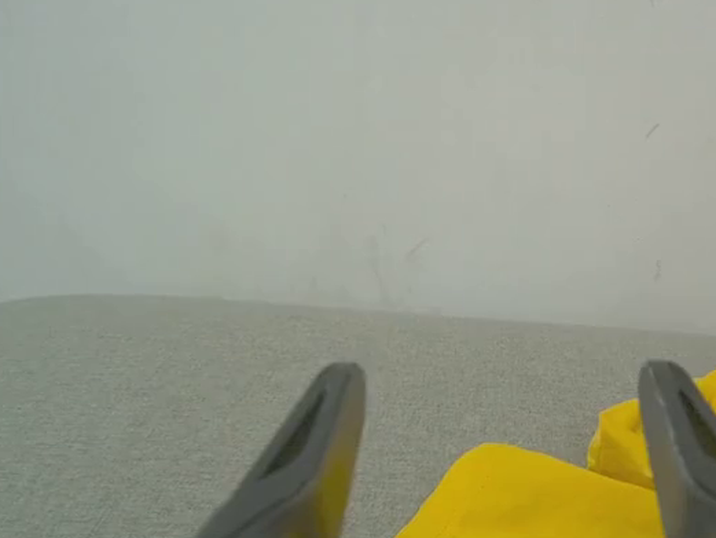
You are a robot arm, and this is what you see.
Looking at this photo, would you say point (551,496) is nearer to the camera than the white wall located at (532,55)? Yes.
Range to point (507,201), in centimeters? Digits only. 58.5
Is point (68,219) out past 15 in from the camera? Yes.
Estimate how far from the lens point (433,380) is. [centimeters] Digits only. 38.7
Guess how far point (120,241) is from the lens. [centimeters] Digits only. 67.8
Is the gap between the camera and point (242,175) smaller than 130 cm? Yes.
